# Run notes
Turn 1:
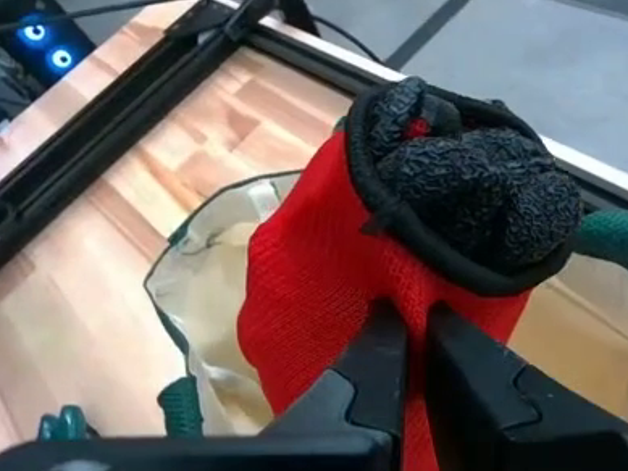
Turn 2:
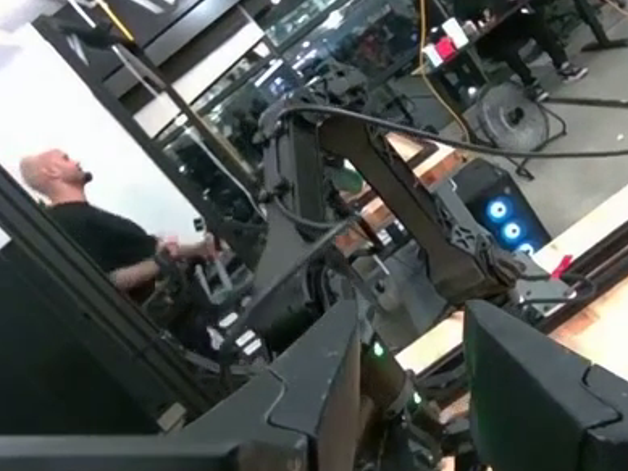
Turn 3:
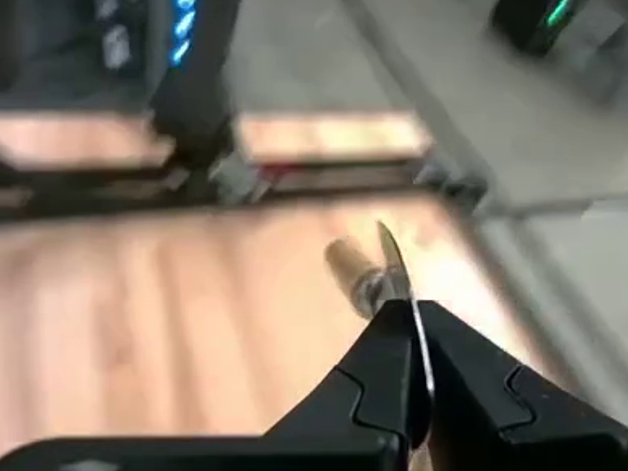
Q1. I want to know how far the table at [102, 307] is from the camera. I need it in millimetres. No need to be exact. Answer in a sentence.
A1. Measured from the camera, the table at [102, 307] is 558 mm away.

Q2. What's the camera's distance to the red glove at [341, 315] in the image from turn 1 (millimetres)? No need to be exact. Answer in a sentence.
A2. The camera is separated from the red glove at [341, 315] in the image from turn 1 by 113 mm.

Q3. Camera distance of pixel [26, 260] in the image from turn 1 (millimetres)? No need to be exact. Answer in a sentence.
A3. Measured from the camera, pixel [26, 260] in the image from turn 1 is 484 mm away.

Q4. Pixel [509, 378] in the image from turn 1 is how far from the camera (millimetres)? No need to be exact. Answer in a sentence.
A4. Along the camera's viewing axis, pixel [509, 378] in the image from turn 1 is 68 mm out.

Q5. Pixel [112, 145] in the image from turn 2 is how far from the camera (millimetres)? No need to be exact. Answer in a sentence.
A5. Pixel [112, 145] in the image from turn 2 is at a depth of 2737 mm.

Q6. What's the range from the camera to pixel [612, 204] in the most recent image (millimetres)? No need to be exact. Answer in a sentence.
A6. The camera is separated from pixel [612, 204] in the most recent image by 2626 mm.

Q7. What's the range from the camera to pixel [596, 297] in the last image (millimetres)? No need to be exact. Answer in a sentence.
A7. Pixel [596, 297] in the last image has a depth from the camera of 2088 mm.

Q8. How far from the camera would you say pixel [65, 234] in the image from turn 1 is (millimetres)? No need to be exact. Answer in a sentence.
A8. Pixel [65, 234] in the image from turn 1 sits 483 mm from the camera.

